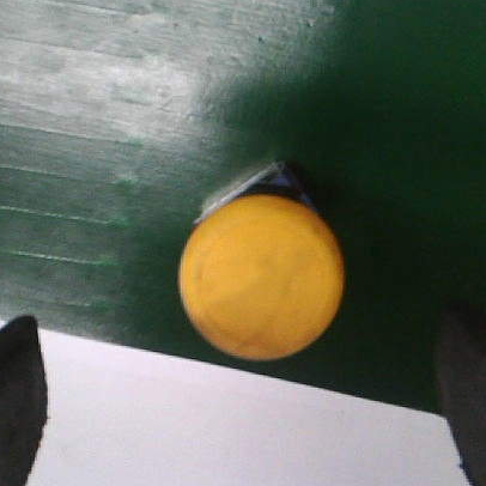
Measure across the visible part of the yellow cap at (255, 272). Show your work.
True size ≈ 3.8 cm
Opposite edges: (188, 317), (328, 226)
Apparent size = √((328 − 188)² + (317 − 226)²) = 167 px
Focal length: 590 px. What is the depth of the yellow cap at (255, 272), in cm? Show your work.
Distance from the camera = focal length × true size / apparent size = 590 × 3.8 / 167 = 13.4 cm
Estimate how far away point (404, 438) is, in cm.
29.2
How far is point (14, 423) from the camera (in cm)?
10.0
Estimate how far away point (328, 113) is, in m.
0.203
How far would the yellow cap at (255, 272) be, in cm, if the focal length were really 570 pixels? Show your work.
Distance from the camera = focal length × true size / apparent size = 570 × 3.8 / 167 = 13.0 cm
